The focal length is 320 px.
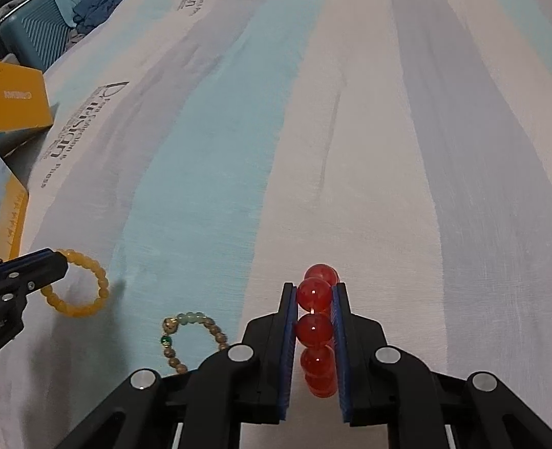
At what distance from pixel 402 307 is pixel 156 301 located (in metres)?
0.19

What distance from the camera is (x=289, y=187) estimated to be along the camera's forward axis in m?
0.28

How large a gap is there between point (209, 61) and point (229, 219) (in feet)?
1.11

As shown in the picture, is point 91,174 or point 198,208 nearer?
point 198,208

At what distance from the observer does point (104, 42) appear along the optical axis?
0.69 meters

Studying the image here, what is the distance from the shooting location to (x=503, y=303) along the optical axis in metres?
0.19

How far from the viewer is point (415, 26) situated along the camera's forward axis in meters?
0.45

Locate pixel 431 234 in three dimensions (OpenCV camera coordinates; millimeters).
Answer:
(125, 9, 233)

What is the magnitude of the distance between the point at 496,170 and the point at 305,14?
484mm

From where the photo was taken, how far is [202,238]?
10.63 inches

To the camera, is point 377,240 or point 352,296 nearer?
point 352,296

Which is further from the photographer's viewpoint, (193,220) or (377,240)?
(193,220)

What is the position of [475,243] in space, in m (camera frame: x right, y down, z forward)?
(0.162, 0.016, 0.220)

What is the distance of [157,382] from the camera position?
6.6 cm

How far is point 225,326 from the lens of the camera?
0.22 m

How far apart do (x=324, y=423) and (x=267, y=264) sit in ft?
0.42

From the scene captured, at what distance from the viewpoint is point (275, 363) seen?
77 millimetres

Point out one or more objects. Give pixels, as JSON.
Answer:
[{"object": "red bead bracelet", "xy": [318, 328]}]
